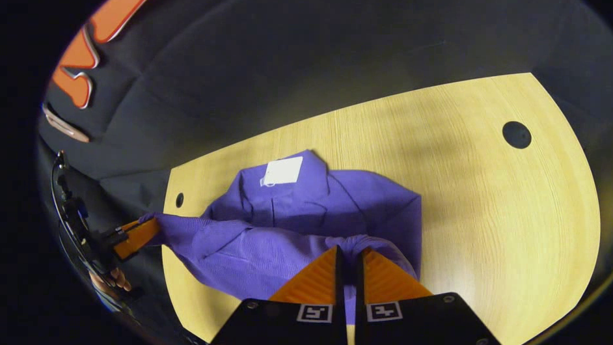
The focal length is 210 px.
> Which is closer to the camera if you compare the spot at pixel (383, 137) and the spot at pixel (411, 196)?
the spot at pixel (411, 196)
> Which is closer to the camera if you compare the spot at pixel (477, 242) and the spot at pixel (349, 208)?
the spot at pixel (477, 242)
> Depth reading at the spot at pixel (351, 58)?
228 mm
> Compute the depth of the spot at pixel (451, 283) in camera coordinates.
191 mm
